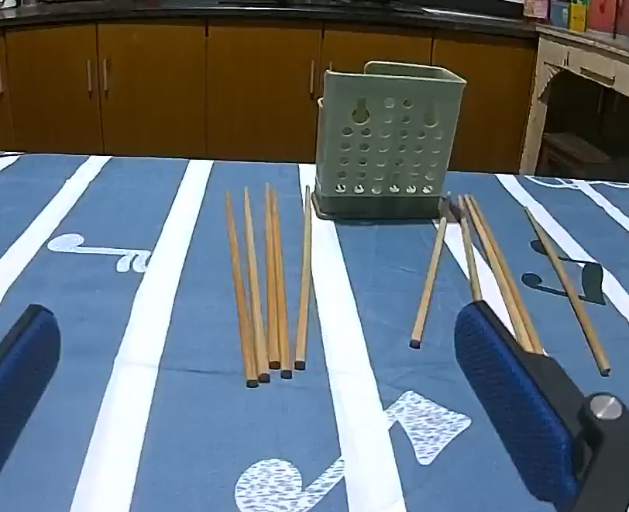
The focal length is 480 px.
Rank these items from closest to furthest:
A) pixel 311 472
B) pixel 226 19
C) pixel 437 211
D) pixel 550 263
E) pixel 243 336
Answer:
1. pixel 311 472
2. pixel 243 336
3. pixel 550 263
4. pixel 437 211
5. pixel 226 19

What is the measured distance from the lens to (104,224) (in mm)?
422

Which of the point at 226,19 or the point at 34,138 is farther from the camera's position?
the point at 34,138

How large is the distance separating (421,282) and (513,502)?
0.680 ft

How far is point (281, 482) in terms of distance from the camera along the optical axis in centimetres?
22.6

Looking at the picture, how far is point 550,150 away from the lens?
4.845 feet

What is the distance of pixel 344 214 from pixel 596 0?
1.98 m

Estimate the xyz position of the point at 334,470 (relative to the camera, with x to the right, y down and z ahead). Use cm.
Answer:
(1.3, 11.4, 23.5)

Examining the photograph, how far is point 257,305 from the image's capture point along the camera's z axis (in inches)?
13.49

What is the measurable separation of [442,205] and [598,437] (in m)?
0.47

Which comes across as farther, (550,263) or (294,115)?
(294,115)

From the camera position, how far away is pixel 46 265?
35.4 cm

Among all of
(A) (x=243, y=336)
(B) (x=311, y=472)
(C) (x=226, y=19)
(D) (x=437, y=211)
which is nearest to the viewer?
(B) (x=311, y=472)

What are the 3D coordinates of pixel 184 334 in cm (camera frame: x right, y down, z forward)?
(-8.6, 5.5, 31.2)

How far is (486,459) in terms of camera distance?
242mm

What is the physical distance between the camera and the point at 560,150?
140.4cm

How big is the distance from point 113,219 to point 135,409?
239 mm

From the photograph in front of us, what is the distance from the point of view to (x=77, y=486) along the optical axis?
0.20m

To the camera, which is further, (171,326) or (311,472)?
(171,326)

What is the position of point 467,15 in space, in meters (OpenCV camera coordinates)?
(0.645, -0.932, 1.672)

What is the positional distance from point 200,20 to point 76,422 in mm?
1451

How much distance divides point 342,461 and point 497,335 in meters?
0.16

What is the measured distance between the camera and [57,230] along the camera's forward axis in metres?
0.40
